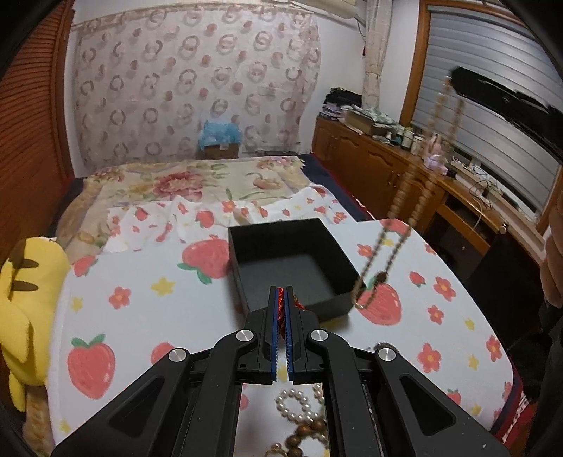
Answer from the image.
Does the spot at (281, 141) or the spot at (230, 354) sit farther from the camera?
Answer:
The spot at (281, 141) is further.
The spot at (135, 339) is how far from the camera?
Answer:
Approximately 18.4 cm.
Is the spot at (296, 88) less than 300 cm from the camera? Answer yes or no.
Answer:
Yes.
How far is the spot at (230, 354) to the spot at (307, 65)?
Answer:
The distance is about 226.1 cm.
